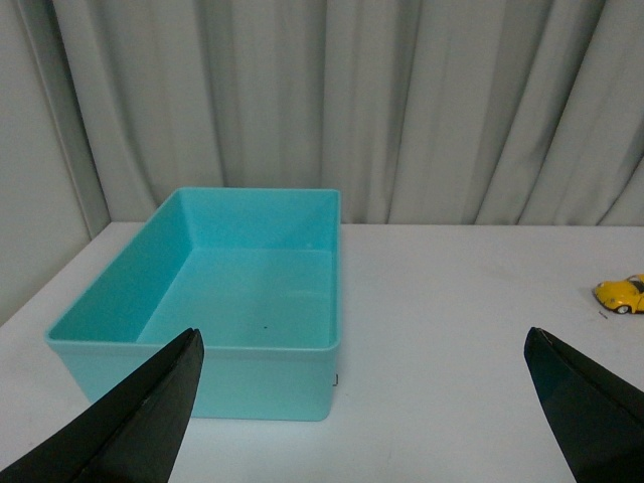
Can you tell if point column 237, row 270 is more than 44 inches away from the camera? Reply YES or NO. NO
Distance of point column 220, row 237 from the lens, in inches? 24.4 inches
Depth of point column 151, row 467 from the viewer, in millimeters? 78 millimeters
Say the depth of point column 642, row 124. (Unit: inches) 22.9 inches
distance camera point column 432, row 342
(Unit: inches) 18.1 inches
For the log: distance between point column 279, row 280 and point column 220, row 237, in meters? 0.131 meters
